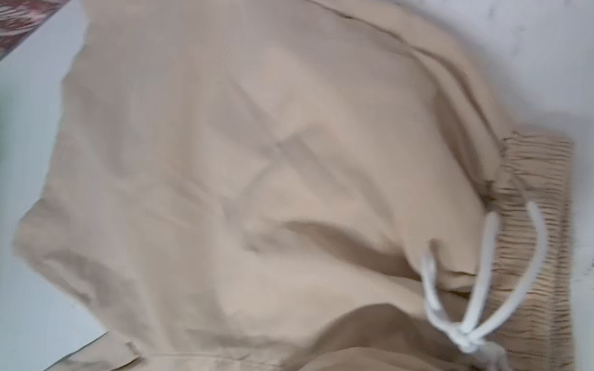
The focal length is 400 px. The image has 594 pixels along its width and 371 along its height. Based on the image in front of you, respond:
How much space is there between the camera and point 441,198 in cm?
21.4

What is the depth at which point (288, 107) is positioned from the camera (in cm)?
33.0

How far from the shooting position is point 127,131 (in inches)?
17.36

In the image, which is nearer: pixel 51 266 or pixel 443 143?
pixel 443 143

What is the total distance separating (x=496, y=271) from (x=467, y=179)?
5.1 cm

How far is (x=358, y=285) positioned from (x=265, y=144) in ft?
0.457

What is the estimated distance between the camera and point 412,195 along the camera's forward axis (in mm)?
229

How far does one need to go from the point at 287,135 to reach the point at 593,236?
22.3cm

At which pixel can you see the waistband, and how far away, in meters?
(552, 267), 0.178 meters

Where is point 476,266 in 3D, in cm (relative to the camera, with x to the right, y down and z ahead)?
(9.6, 4.0, 19.7)

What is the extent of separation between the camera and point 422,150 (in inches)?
8.98

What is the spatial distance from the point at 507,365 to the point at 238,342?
203 mm

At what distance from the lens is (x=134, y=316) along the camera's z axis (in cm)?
38.1

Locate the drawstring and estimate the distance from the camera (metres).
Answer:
(477, 289), 0.176 metres

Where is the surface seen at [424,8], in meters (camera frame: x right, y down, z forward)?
(0.090, -0.114, 0.283)

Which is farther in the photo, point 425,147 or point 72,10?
point 72,10

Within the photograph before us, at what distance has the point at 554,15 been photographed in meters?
0.228

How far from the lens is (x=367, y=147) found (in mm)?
259
